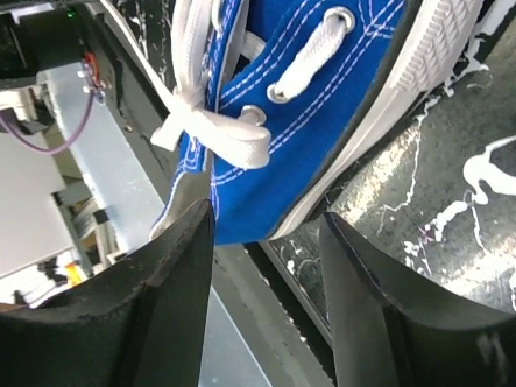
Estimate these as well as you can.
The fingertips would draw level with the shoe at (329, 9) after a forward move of 0.041 meters.
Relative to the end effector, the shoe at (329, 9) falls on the right.
